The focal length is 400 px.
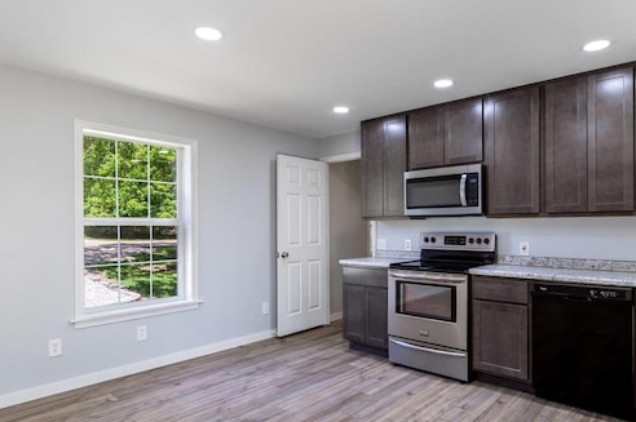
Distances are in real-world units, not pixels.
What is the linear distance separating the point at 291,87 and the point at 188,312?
233cm

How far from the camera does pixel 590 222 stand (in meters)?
2.95

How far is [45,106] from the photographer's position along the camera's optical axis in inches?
127

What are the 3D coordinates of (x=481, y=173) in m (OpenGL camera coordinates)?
(1.41, 0.32, -3.31)

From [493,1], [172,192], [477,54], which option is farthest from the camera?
[172,192]

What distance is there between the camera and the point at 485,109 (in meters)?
3.36

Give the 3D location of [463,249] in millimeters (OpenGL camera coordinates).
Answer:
(1396, -372, -3654)

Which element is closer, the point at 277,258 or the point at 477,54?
the point at 477,54

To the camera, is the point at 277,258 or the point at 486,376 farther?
the point at 277,258

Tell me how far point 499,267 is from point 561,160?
3.18ft

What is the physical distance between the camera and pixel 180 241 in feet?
13.2

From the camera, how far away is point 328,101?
145 inches

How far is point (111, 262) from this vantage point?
11.8 ft

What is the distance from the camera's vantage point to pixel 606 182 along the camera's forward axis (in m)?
2.67

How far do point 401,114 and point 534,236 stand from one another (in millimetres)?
1738

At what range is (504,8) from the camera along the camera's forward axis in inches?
81.2

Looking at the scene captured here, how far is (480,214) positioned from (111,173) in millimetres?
3207

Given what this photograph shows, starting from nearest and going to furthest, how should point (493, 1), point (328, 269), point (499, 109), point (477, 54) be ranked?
point (493, 1)
point (477, 54)
point (499, 109)
point (328, 269)

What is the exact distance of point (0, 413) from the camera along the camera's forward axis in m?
2.87

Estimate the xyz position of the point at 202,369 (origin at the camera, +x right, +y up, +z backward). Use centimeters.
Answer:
(-102, -142, -360)

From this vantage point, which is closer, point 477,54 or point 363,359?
point 477,54

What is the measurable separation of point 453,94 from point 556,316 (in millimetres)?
2014

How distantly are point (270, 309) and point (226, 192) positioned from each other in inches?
56.1
